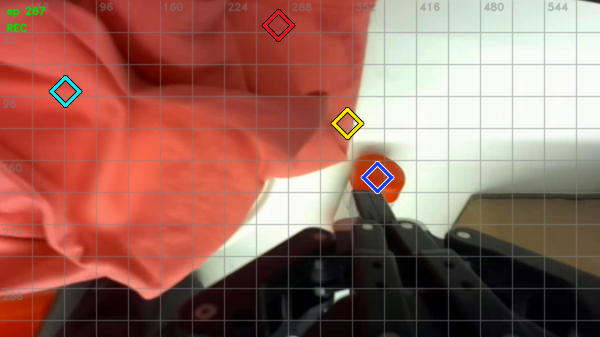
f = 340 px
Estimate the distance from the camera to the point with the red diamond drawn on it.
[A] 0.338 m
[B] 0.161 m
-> [B] 0.161 m
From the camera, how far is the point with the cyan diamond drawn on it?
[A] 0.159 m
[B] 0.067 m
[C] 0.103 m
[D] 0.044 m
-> [A] 0.159 m
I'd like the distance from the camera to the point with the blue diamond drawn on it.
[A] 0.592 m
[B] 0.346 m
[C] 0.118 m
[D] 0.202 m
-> [D] 0.202 m
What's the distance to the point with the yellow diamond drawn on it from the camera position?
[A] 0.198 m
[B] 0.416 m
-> [A] 0.198 m
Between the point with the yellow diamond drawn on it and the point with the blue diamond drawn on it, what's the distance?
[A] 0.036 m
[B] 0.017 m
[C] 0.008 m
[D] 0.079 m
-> [A] 0.036 m
